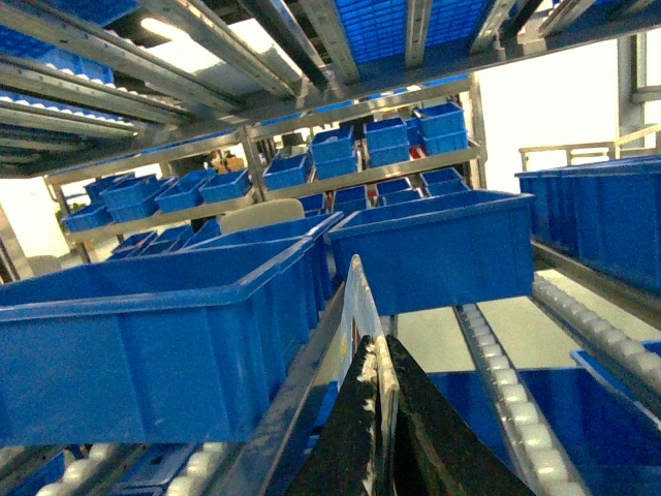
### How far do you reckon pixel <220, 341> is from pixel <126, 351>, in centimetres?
9.9 centimetres

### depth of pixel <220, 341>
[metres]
0.408 metres

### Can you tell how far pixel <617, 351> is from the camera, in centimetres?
49.5 centimetres

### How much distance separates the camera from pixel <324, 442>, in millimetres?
65 millimetres

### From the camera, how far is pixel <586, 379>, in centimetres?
82.9 centimetres

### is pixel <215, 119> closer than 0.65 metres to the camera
No

